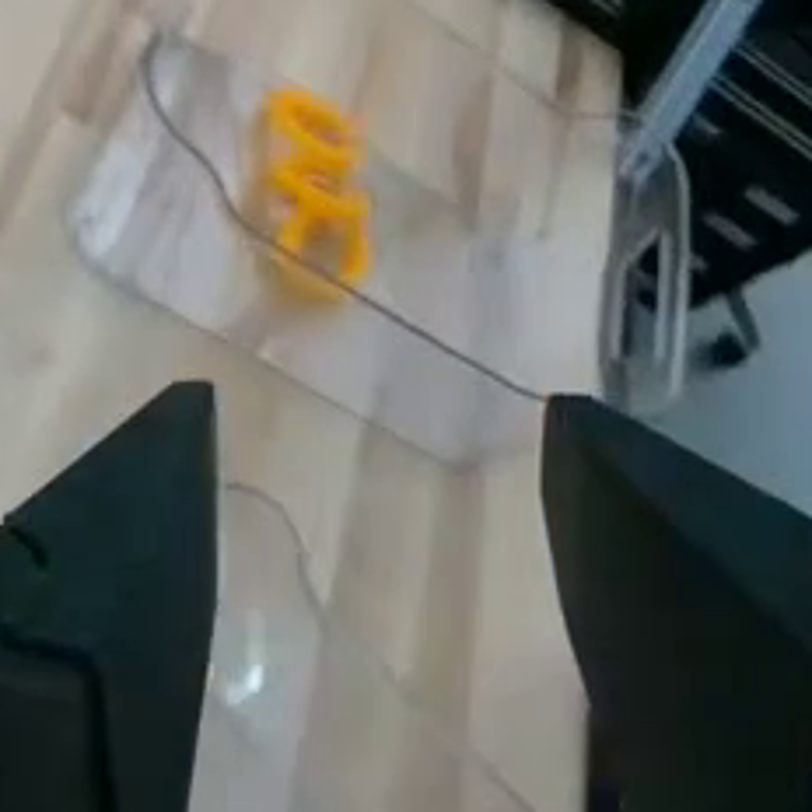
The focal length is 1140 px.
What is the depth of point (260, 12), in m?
0.593
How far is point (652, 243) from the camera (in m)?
0.693
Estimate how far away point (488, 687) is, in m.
0.482
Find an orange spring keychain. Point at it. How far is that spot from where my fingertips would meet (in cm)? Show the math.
Where the fingertips would meet: pixel (398, 440), depth ≈ 11.0 cm
Orange spring keychain: pixel (309, 208), depth ≈ 53.5 cm
Forward = object depth - fingertip depth = 53.5 - 11.0 = 42.5 cm
Right of the fingertips ≈ -0.2 cm
Down from the fingertips ≈ -3.5 cm
Distance = √(forward² + right² + down²) = √(42.5² + (-0.2)² + (-3.5)²) = 42.6 cm
